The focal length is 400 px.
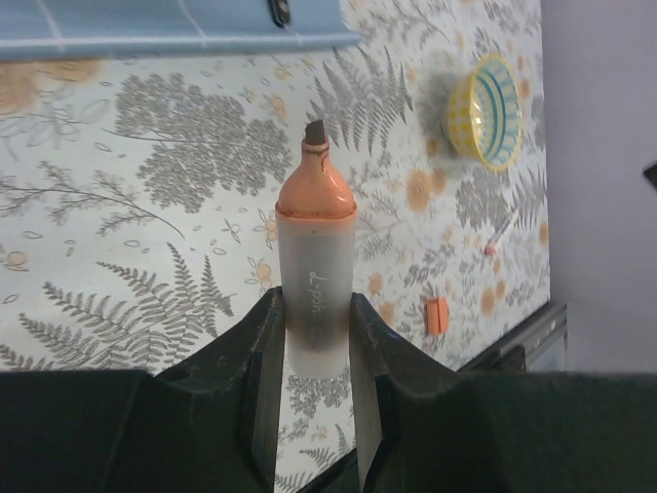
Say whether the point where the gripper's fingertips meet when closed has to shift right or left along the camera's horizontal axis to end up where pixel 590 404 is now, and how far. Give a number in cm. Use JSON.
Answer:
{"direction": "right", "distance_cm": 2.3}

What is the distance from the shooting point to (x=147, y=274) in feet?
0.840

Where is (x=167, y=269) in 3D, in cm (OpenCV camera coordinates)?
(-10.0, 1.3, 26.4)

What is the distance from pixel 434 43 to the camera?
44.8cm

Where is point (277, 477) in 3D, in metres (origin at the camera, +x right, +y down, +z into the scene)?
(-0.036, 0.188, 0.332)

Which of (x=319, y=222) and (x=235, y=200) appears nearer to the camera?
(x=319, y=222)

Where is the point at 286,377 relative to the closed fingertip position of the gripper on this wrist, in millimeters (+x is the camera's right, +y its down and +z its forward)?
(-26, 87, 185)

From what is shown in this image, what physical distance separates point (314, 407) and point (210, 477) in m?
0.317

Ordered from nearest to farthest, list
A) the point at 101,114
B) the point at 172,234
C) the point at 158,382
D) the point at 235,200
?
the point at 158,382 < the point at 101,114 < the point at 172,234 < the point at 235,200

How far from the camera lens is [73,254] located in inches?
8.97

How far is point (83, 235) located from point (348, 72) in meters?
0.259

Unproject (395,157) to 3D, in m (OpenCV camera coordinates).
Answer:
(0.077, -0.095, 0.412)

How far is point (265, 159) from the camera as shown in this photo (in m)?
0.310

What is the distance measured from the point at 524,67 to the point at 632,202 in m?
0.280

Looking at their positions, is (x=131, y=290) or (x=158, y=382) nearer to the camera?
(x=158, y=382)

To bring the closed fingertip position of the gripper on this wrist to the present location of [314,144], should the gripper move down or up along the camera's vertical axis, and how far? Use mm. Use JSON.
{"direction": "up", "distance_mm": 45}

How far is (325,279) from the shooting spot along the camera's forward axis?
12.3 centimetres

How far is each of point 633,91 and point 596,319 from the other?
38.3 centimetres

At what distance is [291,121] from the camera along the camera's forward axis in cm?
32.4

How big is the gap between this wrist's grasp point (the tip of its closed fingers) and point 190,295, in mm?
154

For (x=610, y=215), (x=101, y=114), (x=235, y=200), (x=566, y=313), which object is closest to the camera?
(x=101, y=114)

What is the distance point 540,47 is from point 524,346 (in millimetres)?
482

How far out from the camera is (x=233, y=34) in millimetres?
270

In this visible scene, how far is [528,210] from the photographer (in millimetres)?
634

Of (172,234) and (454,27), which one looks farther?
(454,27)

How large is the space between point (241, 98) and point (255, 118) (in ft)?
0.056

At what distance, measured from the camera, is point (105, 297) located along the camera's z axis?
240 millimetres
